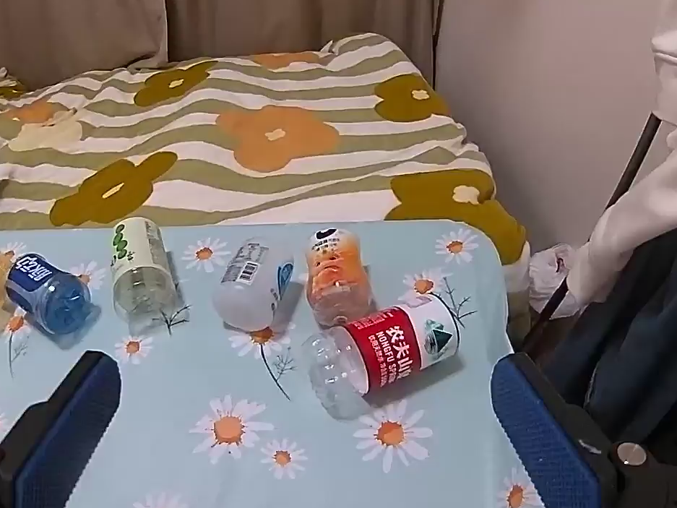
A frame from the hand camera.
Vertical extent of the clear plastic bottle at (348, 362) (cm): 6.1
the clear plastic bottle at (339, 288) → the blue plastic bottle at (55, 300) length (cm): 28.0
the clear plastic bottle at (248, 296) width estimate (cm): 5.8
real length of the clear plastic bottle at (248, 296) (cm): 8.6
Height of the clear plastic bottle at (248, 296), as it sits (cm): 6.0
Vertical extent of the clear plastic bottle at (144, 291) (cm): 6.3
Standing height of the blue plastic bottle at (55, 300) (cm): 6.3
